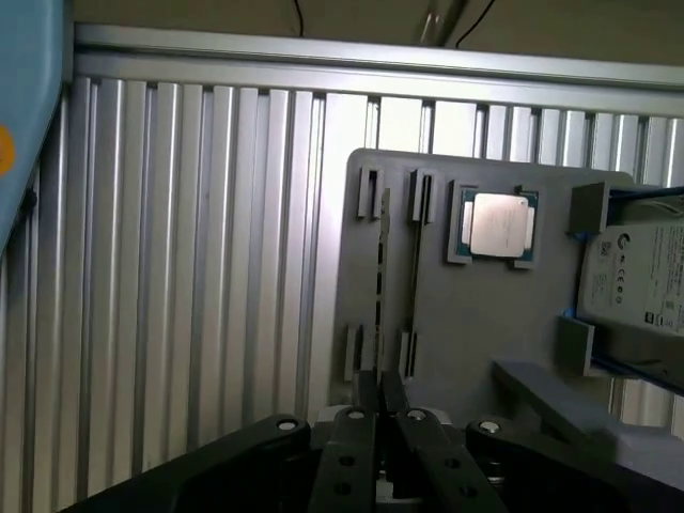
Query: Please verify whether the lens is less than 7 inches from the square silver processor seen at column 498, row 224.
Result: No.
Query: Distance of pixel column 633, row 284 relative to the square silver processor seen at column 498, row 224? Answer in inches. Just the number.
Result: 3.3
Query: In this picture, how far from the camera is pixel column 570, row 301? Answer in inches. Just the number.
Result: 11.8
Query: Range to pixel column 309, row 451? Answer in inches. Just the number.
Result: 3.9
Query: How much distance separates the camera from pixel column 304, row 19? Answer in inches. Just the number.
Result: 44.0
